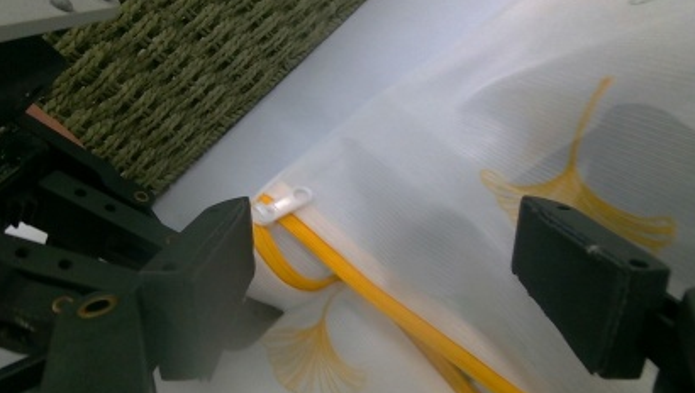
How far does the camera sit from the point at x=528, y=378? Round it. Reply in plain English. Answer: It's roughly 13 cm from the lens.
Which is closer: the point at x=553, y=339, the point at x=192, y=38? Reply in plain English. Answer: The point at x=553, y=339 is in front.
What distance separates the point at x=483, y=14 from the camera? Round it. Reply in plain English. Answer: I'd say 21 cm.
